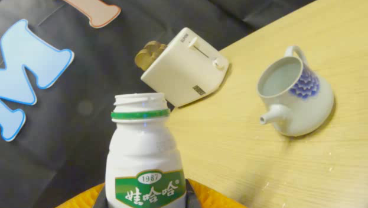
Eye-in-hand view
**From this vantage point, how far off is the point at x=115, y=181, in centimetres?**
Approximately 10.2 centimeters.

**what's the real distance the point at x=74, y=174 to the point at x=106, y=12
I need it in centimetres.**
Approximately 67.5 centimeters.

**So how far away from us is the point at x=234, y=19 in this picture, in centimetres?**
Approximately 81.1 centimeters.

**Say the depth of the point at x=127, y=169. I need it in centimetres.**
Approximately 10.1 centimeters.

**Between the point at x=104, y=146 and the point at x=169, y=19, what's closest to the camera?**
The point at x=104, y=146.

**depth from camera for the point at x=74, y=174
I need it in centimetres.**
Approximately 48.8 centimeters.

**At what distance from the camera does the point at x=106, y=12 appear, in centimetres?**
Approximately 61.4 centimeters.

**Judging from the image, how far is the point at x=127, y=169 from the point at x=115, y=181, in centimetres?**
Approximately 1.3 centimeters.

